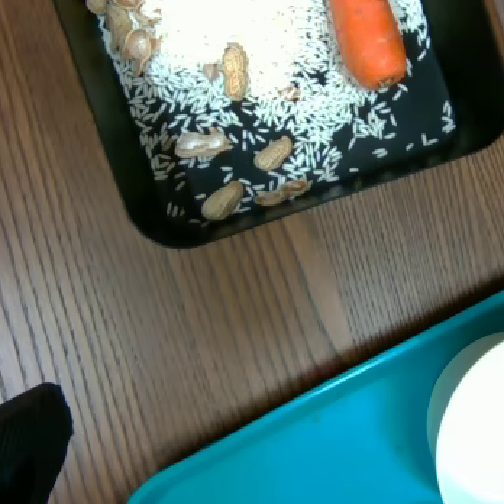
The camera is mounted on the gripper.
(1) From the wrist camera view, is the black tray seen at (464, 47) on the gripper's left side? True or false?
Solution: false
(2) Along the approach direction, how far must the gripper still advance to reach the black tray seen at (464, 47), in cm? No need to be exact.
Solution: Approximately 19 centimeters.
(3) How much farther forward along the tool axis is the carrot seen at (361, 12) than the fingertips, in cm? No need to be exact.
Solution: 18 centimeters from the fingertips.
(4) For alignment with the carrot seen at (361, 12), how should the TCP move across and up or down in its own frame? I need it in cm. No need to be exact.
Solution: Move the gripper 3 centimeters right and 7 centimeters up.
